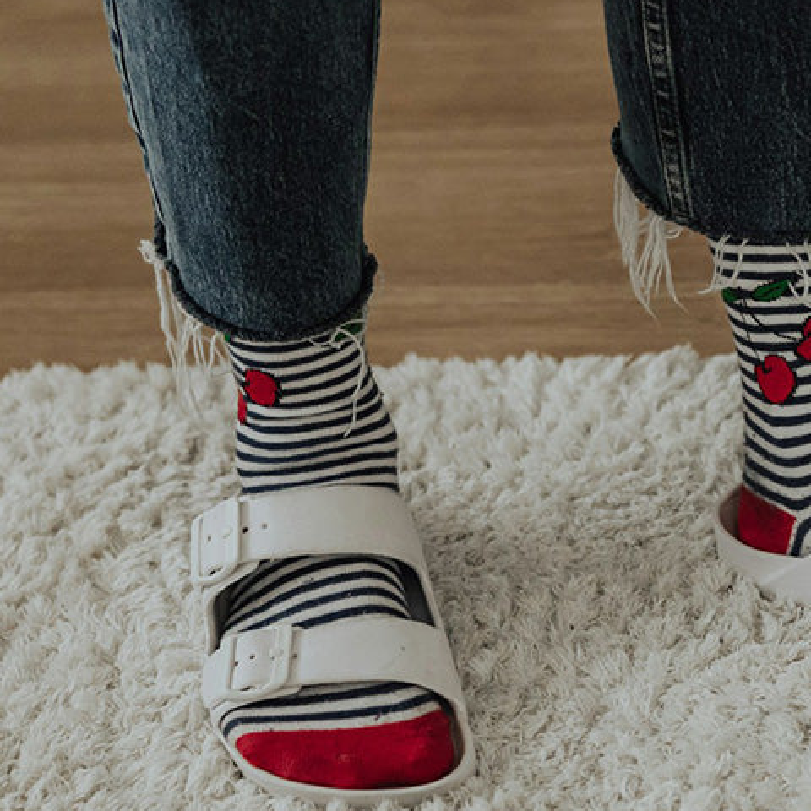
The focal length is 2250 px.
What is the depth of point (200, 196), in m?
0.934
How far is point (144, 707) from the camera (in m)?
1.059
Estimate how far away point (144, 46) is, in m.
0.903
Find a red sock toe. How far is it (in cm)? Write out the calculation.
Location: (357, 754)
Edge pixels: (239, 752), (453, 751)
Apparent size = √((453 − 239)² + (752 − 751)²) = 214 px
Real size ≈ 9.5 cm
Distance from the camera = focal length × real size ÷ apparent size = 2250 × 9.5 ÷ 214 = 99.9 cm
